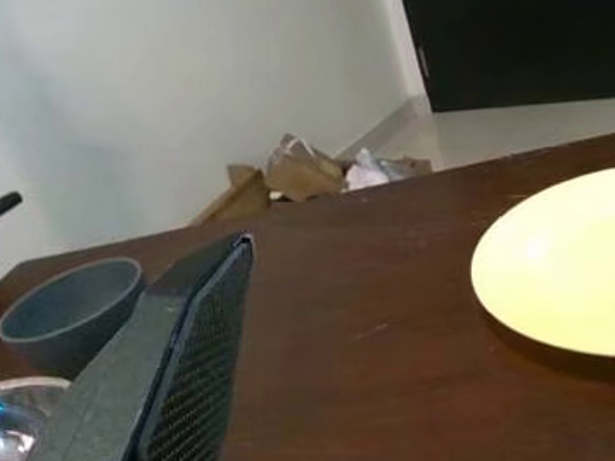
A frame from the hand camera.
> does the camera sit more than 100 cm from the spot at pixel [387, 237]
Nope
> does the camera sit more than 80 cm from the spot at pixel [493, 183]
Nope
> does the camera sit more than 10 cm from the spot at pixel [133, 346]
Nope
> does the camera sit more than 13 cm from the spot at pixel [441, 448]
Yep
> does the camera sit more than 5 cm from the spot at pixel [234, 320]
Yep
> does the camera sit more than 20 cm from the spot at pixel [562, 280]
Yep
